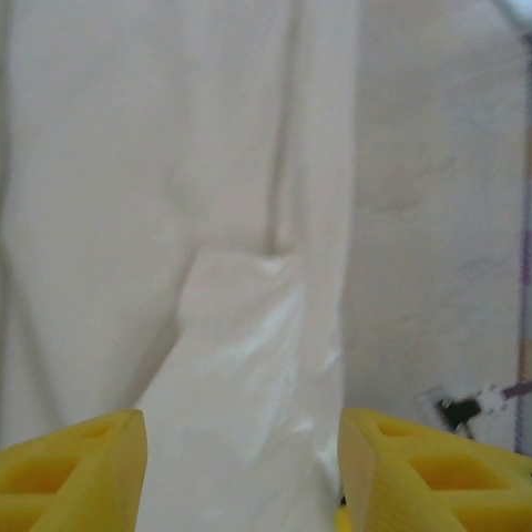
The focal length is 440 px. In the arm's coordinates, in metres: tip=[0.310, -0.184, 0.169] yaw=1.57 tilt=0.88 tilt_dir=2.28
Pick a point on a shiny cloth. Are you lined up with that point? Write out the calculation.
Shiny cloth: at (180, 166)
Going straight down, the gripper lands at: (28, 361)
Gap right in the image ~ 0.078 m
Gap up in the image ~ 0.105 m
Image right, in the arm's axes = (cos(yaw), sin(yaw)) = (cos(1.57), sin(1.57)) = (0.001, 1.000)
Image up, in the arm's axes = (-sin(yaw), cos(yaw)) = (-1.000, 0.001)
Move = gap right * image right + gap up * image up = 0.078 * (0.001, 1.000) + 0.105 * (-1.000, 0.001) = (-0.105, 0.078) m
Goal = tip + move = (0.310, -0.184) + (-0.105, 0.078) = (0.205, -0.106) m
Length of the move = sqrt((-0.105)**2 + 0.078**2) = 0.131 m
Lined up (within 0.02 m)? 0.131 >= 0.02, so no
